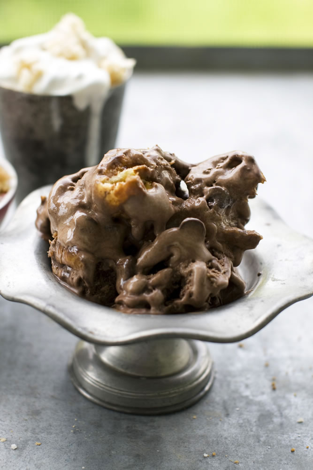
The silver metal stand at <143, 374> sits 16 inches from the camera.
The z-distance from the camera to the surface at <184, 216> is 15 inches.
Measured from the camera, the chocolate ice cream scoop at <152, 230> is 15 inches away.
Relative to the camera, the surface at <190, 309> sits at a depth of 14 inches.
